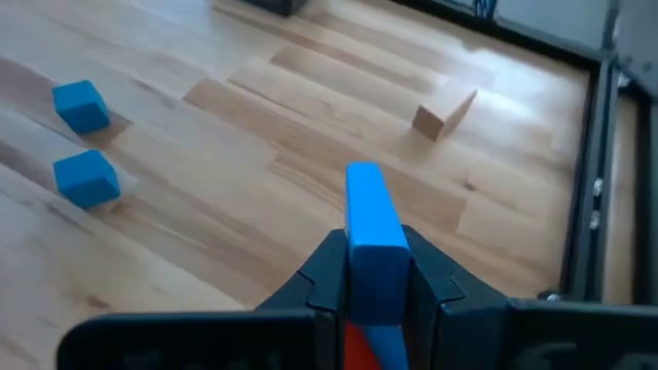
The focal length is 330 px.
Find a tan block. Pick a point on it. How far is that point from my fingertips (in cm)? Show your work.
Where the fingertips would meet: pixel (368, 243), depth ≈ 10.9 cm
Tan block: pixel (442, 111), depth ≈ 31.0 cm
Ahead = object depth − fingertip depth = 31.0 − 10.9 = 20.1 cm
Right of the fingertips ≈ 8.9 cm
Down from the fingertips ≈ -8.8 cm
Straight-line distance = √(ahead² + right² + down²) = √(20.1² + 8.9² + (-8.8)²) = 23.7 cm
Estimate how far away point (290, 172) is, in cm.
29.8
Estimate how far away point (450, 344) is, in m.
0.054
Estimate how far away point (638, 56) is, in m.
0.390
